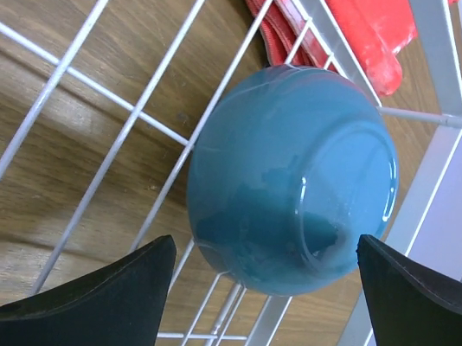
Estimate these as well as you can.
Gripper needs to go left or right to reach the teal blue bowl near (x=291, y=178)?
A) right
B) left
A
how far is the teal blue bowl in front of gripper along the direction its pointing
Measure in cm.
0.5 centimetres.
